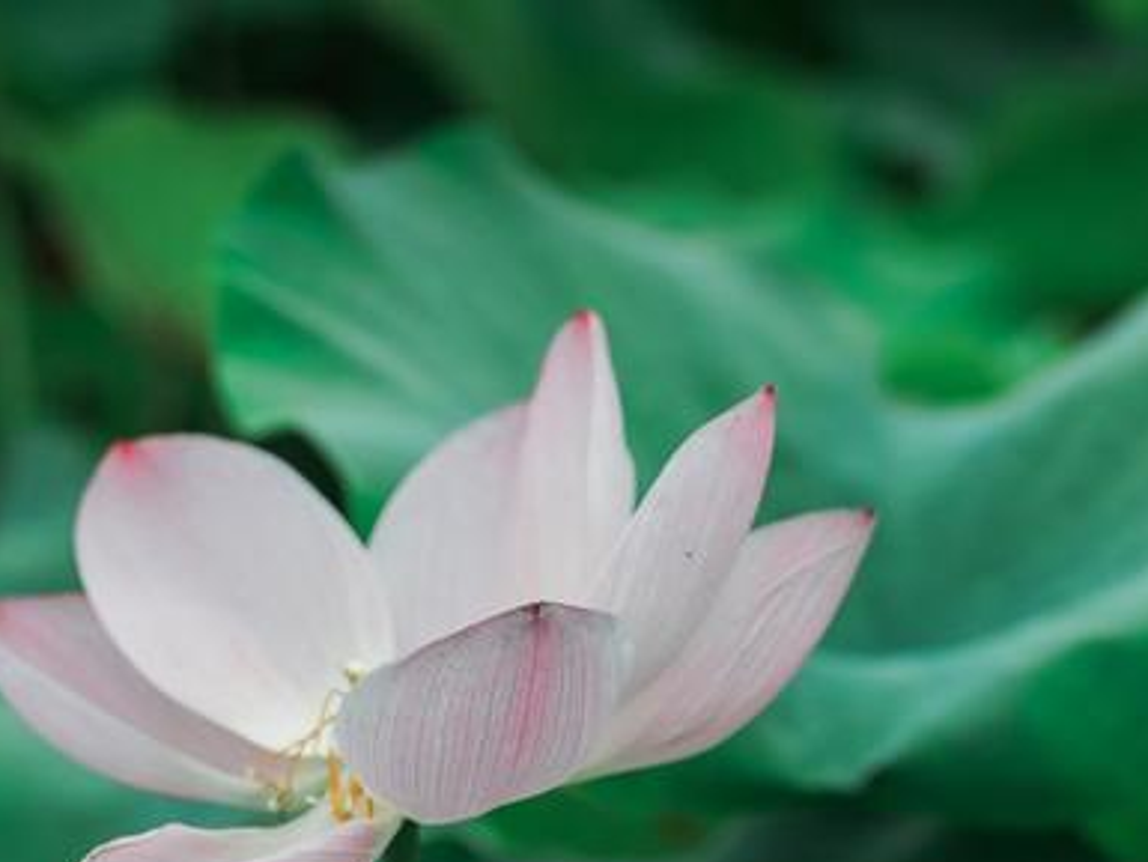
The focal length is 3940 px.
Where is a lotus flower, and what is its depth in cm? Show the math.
Pixel: (404, 645)
Edge pixels: (55, 744), (869, 520)
Size in pixels = sqrt((869 - 55)**2 + (744 - 520)**2) = 844 px
Actual size ~ 20.6 cm
Depth = focal length * actual size / size in pixels = 3940 * 20.6 / 844 = 96.2 cm
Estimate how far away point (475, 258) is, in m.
1.332
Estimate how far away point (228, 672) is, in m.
0.975
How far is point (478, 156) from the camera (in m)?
1.362
